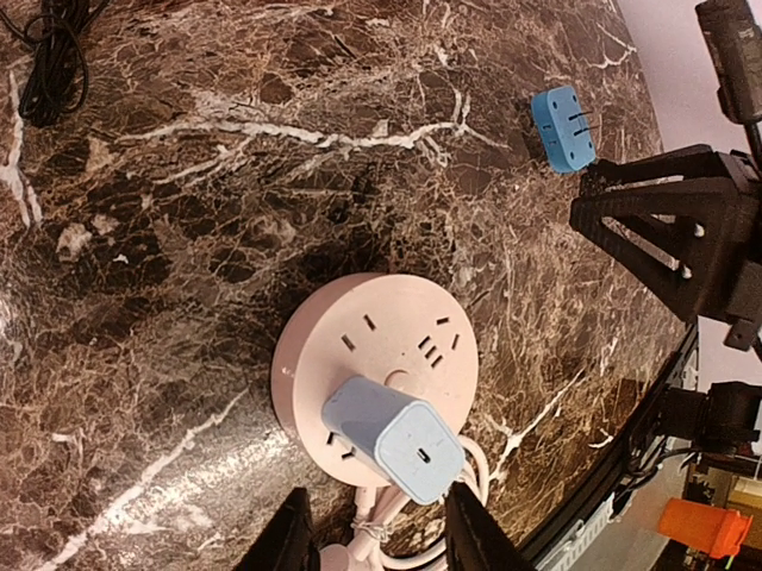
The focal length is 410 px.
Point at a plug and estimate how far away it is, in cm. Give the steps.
Location: (399, 438)
Opposite edges: (371, 464), (425, 402)
Size in pixels = sqrt((425 - 371)**2 + (464 - 402)**2) = 82 px
Physical size ~ 2.8 cm
Distance from the camera = focal length * physical size / size in pixels = 410 * 2.8 / 82 = 14.0 cm
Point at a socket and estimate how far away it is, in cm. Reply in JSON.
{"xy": [393, 357], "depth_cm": 17.7}
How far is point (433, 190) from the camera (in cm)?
22.2
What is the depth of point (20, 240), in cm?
12.0
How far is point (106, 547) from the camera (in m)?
0.136
